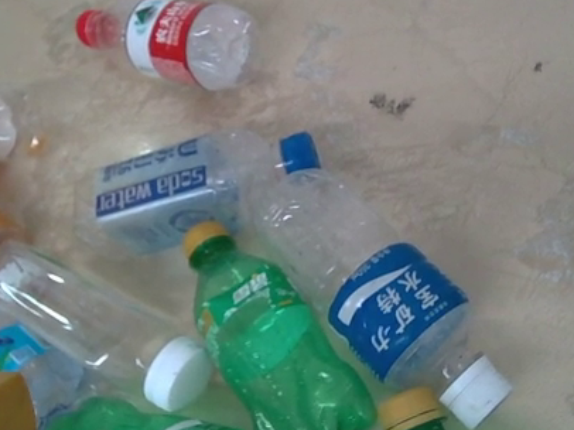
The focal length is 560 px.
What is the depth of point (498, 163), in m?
0.350
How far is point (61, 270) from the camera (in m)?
0.351
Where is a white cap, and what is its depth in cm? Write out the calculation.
Position in the image: (477, 392)
Edge pixels: (455, 414), (497, 372)
Size in pixels = sqrt((497 - 455)^2 + (414 - 372)^2) = 59 px
Real size ≈ 2.8 cm
Distance from the camera = focal length * real size / size in pixels = 560 * 2.8 / 59 = 26.6 cm
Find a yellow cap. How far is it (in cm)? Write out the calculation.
Position in the image: (412, 408)
Edge pixels: (380, 423), (437, 398)
Size in pixels = sqrt((437 - 380)^2 + (423 - 398)^2) = 62 px
Real size ≈ 3.0 cm
Distance from the camera = focal length * real size / size in pixels = 560 * 3.0 / 62 = 27.1 cm
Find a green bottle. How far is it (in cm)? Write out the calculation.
Position in the image: (307, 401)
Edge pixels: (221, 370), (316, 316)
Size in pixels = sqrt((316 - 221)^2 + (370 - 316)^2) = 109 px
Real size ≈ 5.7 cm
Distance from the camera = focal length * real size / size in pixels = 560 * 5.7 / 109 = 29.3 cm
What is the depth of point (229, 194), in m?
0.345
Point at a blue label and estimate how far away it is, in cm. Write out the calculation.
Position in the image: (396, 294)
Edge pixels: (349, 343), (434, 265)
Size in pixels = sqrt((434 - 349)^2 + (343 - 265)^2) = 115 px
Real size ≈ 5.8 cm
Distance from the camera = focal length * real size / size in pixels = 560 * 5.8 / 115 = 28.2 cm
